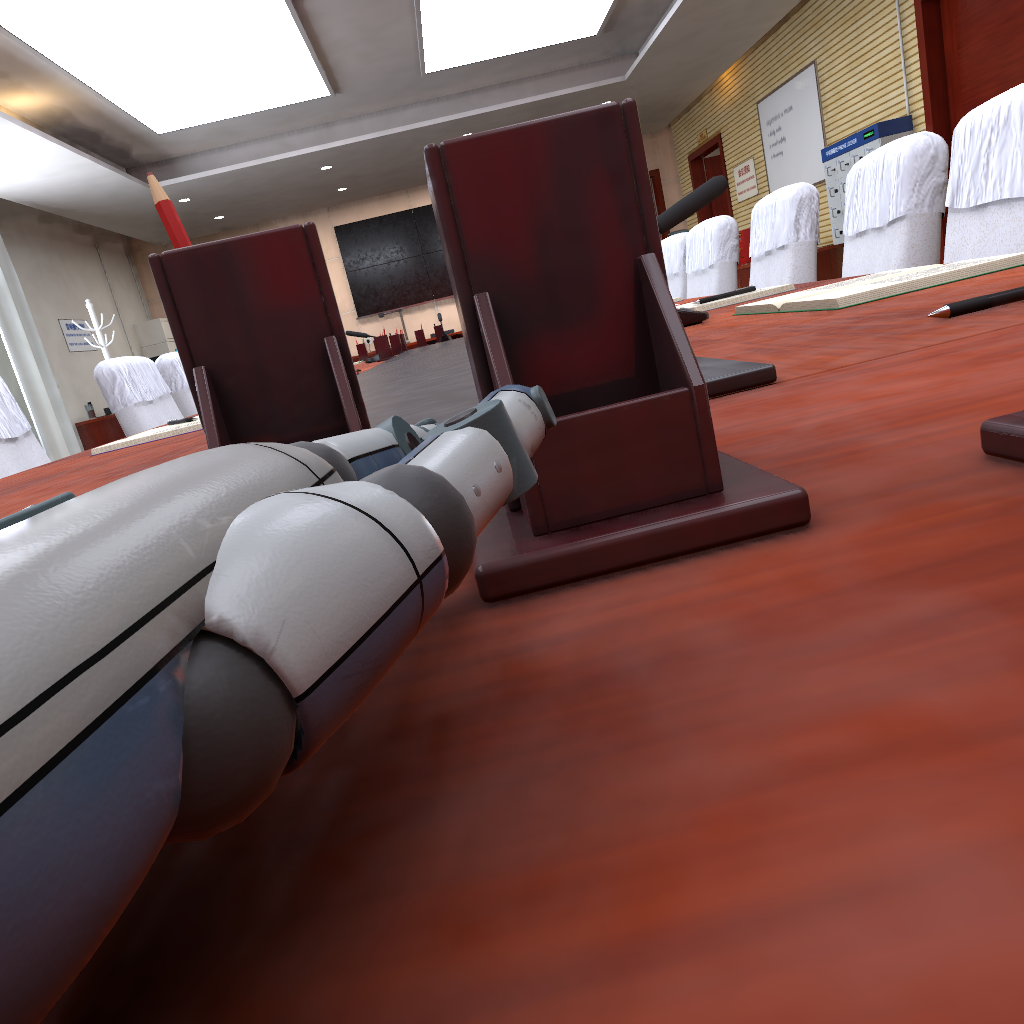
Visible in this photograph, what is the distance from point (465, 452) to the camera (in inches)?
5.21

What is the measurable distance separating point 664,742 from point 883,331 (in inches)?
22.61

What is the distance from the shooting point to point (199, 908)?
123 millimetres

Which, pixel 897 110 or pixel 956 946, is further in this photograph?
pixel 897 110

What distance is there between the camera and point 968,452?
10.26 inches

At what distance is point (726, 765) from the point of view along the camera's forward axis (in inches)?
5.01

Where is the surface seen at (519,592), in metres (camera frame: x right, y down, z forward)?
(0.002, 0.023, 0.223)

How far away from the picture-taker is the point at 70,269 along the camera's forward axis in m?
7.916

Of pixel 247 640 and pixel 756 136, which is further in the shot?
pixel 756 136

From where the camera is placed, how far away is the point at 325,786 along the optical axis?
149 mm

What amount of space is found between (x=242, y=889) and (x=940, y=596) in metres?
0.145

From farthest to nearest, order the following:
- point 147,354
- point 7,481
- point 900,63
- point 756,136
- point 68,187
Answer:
point 147,354 > point 756,136 > point 68,187 > point 900,63 > point 7,481

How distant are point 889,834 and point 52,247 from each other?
915.3 cm

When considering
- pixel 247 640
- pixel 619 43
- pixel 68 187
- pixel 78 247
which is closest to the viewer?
pixel 247 640

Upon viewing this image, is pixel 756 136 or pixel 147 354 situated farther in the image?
pixel 147 354

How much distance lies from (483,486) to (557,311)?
0.141 metres

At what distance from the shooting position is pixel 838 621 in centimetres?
16.6

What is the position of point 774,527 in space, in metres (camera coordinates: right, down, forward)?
(0.074, 0.004, 0.224)

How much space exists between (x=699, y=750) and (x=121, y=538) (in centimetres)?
9.6

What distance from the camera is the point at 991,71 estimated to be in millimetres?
4560

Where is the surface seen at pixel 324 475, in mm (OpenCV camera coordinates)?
(-28, -5, 119)

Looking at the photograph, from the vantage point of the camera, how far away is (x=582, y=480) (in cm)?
23.3

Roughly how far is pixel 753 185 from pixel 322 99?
4.179m
